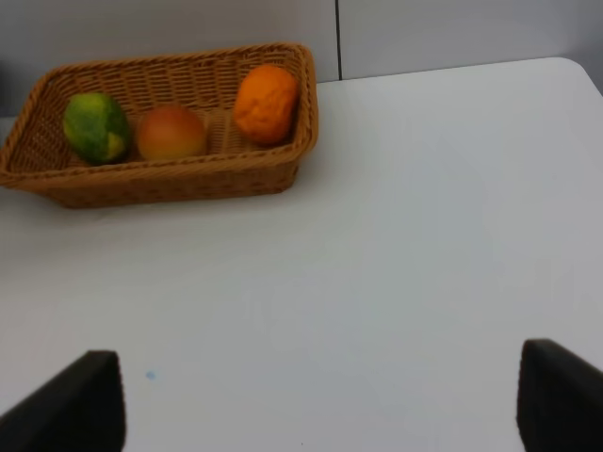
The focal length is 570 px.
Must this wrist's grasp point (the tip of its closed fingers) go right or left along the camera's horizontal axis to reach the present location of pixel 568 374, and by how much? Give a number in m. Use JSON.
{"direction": "right", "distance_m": 0.042}

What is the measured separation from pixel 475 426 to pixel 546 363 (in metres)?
0.296

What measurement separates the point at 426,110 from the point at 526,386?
0.535m

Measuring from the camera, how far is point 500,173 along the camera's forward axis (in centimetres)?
53.9

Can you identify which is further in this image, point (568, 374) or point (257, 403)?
point (257, 403)

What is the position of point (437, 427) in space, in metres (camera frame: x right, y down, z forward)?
(0.091, 0.130, 0.377)

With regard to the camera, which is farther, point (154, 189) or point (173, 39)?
point (173, 39)

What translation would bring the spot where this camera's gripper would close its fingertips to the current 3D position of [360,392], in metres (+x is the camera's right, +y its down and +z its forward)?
(0.037, 0.083, 0.280)

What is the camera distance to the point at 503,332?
1.380 ft

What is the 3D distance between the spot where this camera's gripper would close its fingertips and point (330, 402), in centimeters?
29.2

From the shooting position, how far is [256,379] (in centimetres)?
41.5

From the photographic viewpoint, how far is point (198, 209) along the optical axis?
54.7cm

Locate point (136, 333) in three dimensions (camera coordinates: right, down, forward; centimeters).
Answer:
(-13.1, 8.2, 45.4)

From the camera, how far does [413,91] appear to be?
25.43 inches

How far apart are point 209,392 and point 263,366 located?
1.67 inches

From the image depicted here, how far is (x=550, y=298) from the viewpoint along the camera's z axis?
1.435 feet

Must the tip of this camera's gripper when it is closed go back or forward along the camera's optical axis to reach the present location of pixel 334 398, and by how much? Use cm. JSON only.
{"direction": "forward", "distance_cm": 27.8}

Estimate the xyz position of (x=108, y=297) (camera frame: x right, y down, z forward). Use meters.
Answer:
(-0.162, 0.056, 0.483)

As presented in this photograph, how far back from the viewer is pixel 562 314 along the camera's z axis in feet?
1.397

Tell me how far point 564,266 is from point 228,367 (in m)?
0.276

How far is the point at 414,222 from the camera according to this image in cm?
50.7

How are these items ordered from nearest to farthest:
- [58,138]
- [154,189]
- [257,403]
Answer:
[257,403] < [154,189] < [58,138]

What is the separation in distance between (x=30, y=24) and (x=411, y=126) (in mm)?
420

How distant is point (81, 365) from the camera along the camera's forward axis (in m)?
0.107

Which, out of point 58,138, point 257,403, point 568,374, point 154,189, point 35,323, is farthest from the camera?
point 58,138

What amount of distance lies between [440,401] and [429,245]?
0.470ft

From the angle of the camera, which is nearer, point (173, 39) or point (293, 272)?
point (293, 272)
